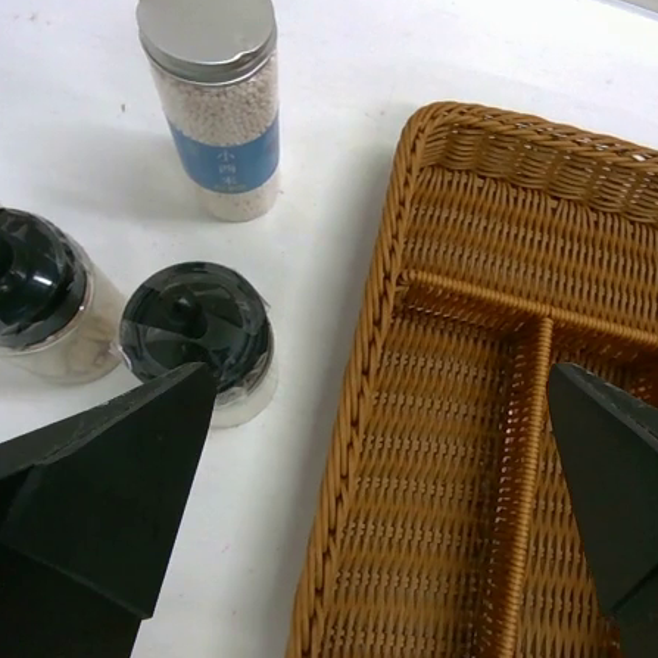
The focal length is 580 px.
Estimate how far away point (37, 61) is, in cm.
38.4
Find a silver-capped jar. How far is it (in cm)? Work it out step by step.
Pixel: (206, 21)
Edges: (158, 91), (277, 88)
Size in the image = √((277 - 158)² + (91 - 88)²) = 119 px
True size ≈ 5.4 cm
Distance = focal length × true size / size in the image = 580 × 5.4 / 119 = 26.3 cm
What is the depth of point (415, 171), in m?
0.342
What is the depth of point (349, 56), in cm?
42.9
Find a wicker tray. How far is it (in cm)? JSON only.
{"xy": [540, 242], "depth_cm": 40.2}
